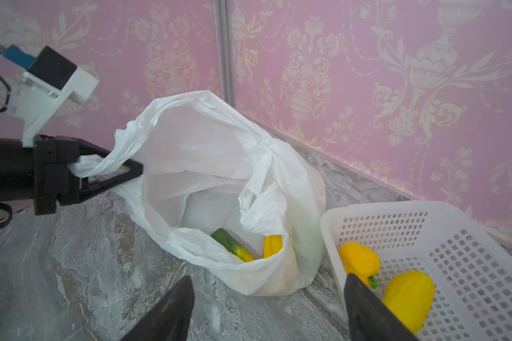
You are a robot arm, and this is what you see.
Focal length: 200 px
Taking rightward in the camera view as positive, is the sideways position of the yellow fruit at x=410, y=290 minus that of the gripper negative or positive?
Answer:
positive
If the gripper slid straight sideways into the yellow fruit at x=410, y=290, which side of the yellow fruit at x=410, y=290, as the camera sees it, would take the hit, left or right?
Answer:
left
